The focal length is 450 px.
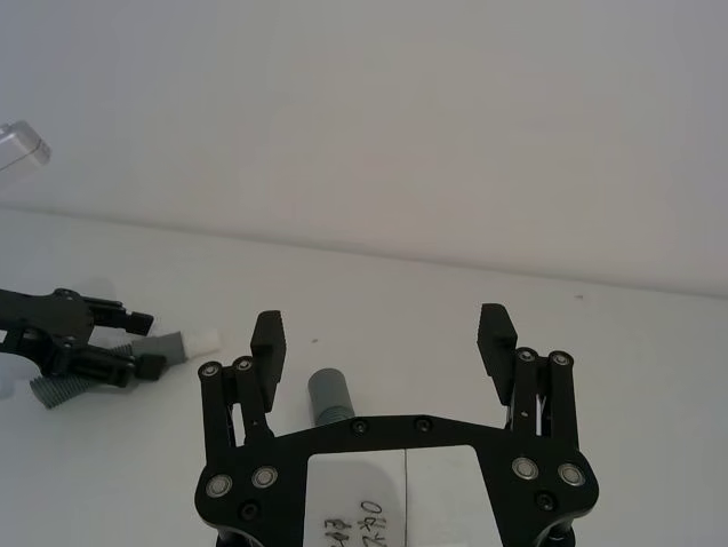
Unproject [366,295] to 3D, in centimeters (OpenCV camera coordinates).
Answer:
(0.2, 2.1, 43.1)

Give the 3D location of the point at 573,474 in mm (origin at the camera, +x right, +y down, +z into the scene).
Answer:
(50, 48, 106)

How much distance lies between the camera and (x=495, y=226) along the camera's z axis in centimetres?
44.8

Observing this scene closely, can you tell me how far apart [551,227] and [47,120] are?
1.750ft

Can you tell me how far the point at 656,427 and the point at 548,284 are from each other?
173mm

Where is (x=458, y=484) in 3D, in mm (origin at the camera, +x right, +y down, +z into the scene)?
(22, 48, 102)

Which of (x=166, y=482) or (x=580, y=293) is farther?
(x=580, y=293)

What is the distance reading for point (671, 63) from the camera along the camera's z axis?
1.113ft

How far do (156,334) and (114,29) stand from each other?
281 mm

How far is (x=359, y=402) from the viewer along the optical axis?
326 mm

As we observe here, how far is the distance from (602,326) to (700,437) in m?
0.117

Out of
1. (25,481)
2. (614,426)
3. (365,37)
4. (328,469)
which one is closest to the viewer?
(328,469)

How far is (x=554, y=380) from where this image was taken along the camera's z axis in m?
0.140

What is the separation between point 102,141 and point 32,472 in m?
0.342

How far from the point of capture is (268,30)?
38.1cm

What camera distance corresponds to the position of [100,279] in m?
0.436

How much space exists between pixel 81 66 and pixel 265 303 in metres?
0.294

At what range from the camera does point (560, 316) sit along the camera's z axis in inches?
16.39

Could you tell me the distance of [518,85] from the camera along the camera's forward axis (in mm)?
367

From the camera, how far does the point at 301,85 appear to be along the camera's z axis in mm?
403

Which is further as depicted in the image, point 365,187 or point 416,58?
point 365,187

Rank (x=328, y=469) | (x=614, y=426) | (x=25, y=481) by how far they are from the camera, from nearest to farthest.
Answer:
1. (x=328, y=469)
2. (x=25, y=481)
3. (x=614, y=426)
